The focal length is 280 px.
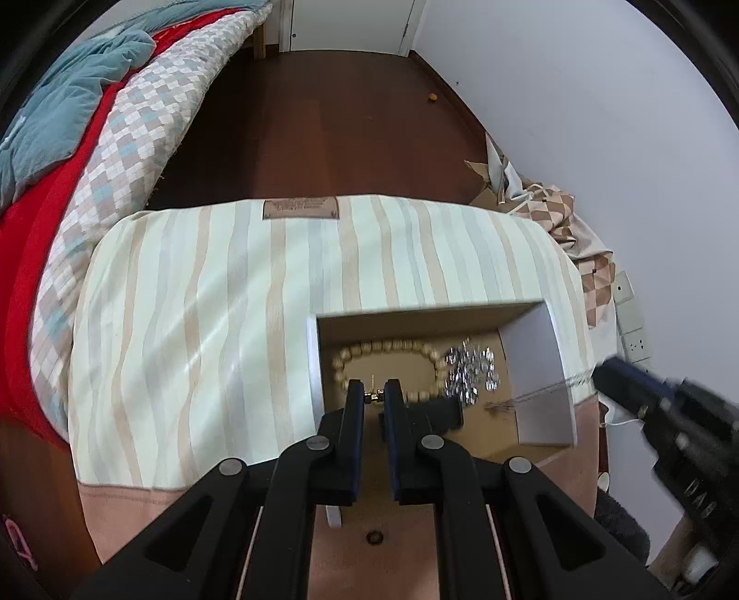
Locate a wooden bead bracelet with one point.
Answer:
(393, 346)

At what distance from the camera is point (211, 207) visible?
24.2 centimetres

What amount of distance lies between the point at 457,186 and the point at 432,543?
1072 millimetres

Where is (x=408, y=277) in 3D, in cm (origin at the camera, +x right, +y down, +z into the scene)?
(3.3, -3.2, 25.2)

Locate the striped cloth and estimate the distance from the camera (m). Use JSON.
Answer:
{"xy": [208, 323], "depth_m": 0.199}

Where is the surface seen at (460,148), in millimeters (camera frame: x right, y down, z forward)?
(393, -730, 1062)

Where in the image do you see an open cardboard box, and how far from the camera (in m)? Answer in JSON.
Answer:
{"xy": [538, 350], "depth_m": 0.199}

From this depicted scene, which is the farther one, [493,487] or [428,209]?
[428,209]

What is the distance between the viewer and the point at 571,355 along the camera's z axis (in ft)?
0.85

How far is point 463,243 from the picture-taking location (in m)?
0.28

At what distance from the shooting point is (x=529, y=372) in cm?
21.0

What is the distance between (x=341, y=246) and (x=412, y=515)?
237mm

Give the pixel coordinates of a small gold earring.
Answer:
[373,395]

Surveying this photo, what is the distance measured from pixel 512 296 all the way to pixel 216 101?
1.52 metres

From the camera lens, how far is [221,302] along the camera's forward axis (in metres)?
0.21

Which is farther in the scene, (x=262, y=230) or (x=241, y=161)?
(x=241, y=161)

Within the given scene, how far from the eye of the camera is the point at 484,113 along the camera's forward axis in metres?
1.00

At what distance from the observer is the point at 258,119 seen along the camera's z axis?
3.016 ft

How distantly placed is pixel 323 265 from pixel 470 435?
0.19 m

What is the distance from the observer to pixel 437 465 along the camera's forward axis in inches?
2.83

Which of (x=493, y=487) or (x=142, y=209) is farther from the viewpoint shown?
(x=142, y=209)

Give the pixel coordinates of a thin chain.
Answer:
(530, 395)
